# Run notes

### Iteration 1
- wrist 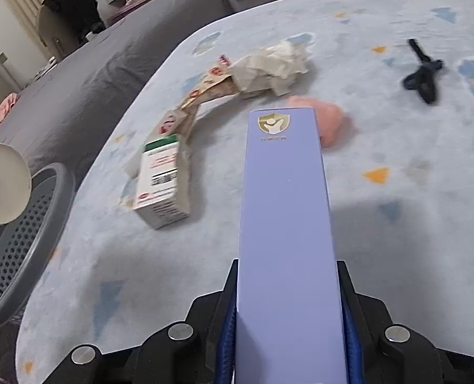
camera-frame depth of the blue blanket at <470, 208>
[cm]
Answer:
around 15.1 cm

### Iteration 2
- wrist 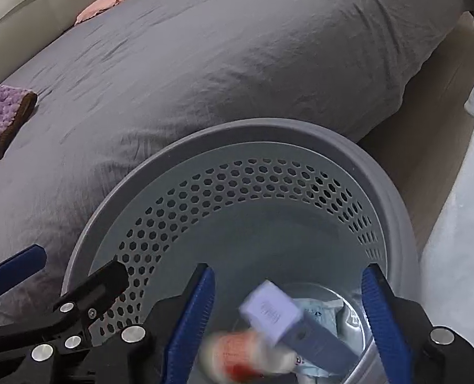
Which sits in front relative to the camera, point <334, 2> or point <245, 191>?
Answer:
point <245, 191>
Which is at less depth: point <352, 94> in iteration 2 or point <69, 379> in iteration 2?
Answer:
point <69, 379> in iteration 2
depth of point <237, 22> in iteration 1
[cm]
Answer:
around 53.4 cm
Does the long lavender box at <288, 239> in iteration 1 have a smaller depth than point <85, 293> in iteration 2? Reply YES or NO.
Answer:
YES
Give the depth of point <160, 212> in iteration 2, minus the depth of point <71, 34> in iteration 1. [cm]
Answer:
-158.2 cm
